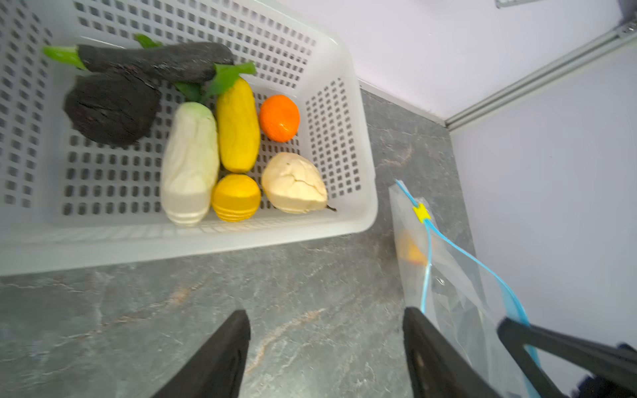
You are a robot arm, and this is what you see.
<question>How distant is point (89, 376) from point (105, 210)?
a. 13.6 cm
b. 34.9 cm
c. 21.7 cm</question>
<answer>a. 13.6 cm</answer>
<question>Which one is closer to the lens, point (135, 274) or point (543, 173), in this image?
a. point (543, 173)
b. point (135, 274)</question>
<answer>b. point (135, 274)</answer>
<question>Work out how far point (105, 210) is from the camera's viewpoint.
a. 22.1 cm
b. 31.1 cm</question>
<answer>a. 22.1 cm</answer>
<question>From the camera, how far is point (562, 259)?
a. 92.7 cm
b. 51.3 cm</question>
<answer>b. 51.3 cm</answer>
